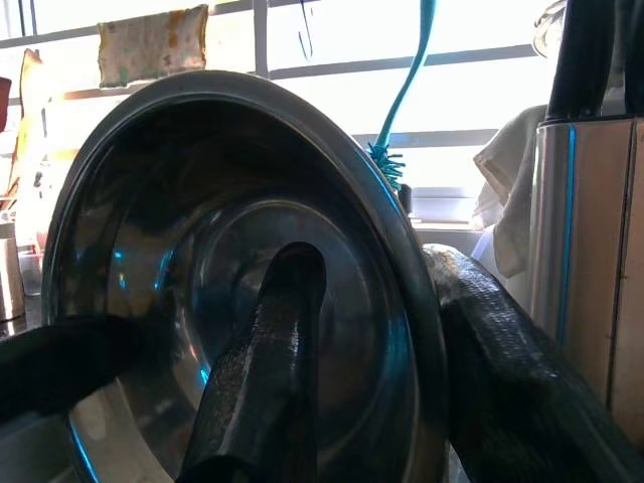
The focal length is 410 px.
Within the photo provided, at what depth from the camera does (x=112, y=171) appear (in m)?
0.13

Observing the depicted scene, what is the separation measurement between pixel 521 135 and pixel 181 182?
13.78 inches

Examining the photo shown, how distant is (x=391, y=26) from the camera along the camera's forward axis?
54.0 centimetres

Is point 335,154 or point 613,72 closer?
point 335,154

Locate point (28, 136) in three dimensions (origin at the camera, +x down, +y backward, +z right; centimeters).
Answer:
(-17.3, -69.5, -50.8)

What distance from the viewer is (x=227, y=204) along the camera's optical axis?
0.14 metres

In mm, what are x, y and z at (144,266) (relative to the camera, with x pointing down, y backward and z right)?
(11, -151, -67)

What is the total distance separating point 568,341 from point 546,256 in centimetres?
6.1

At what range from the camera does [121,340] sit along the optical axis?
0.15m

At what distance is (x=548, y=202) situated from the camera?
0.924 feet

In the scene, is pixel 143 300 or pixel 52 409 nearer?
pixel 52 409

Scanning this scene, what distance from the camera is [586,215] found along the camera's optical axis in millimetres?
264

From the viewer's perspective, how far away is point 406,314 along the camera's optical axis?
0.225 feet

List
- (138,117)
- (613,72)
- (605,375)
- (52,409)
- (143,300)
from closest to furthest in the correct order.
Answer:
(138,117) < (52,409) < (143,300) < (605,375) < (613,72)

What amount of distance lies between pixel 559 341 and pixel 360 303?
233mm

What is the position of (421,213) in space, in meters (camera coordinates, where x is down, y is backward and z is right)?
(-0.031, -0.563, 0.140)

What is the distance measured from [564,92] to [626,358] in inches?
7.40

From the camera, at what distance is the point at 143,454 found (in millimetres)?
142

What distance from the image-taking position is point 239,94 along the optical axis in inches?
3.24

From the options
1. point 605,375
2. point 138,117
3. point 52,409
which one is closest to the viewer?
point 138,117

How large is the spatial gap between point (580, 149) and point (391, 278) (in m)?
0.26

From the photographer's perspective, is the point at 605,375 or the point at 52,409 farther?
the point at 605,375

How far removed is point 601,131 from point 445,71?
30.6 cm
